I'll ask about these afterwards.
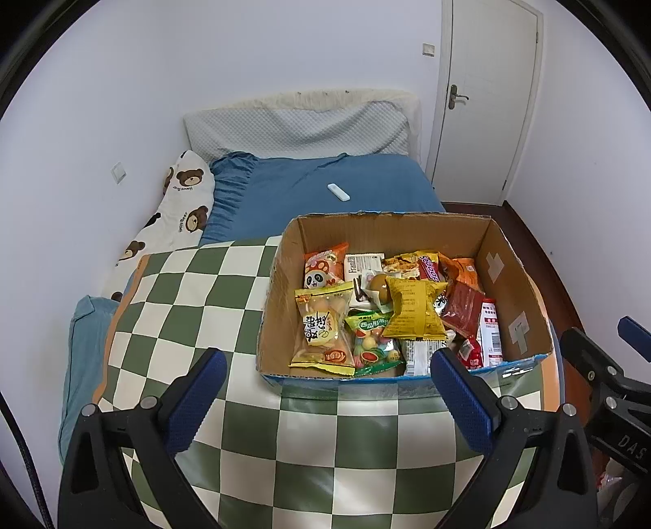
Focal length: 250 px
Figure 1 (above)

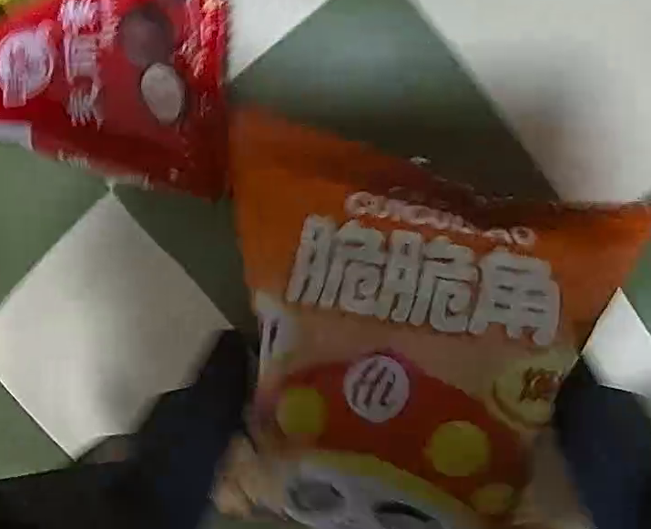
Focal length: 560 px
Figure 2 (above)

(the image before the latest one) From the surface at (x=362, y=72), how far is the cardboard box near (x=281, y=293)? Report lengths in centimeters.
Roughly 148.6 centimeters in a straight line.

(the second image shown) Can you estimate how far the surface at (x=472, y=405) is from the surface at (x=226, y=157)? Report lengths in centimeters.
Around 6.5 centimeters, point to point.

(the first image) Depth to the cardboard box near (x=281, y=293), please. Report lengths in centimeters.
The camera is 31.5 centimeters from the cardboard box near (x=281, y=293).

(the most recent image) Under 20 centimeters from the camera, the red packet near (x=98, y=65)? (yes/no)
Yes

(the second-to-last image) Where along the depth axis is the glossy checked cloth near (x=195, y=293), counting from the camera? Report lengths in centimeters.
It's about 40.2 centimeters away.

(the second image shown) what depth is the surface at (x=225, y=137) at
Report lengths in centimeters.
Somewhere near 10.6 centimeters.

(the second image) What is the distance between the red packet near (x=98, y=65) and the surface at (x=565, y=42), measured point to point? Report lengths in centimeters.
Approximately 9.1 centimeters.

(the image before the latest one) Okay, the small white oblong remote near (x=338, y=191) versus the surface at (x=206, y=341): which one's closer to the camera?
The surface at (x=206, y=341) is nearer the lens.

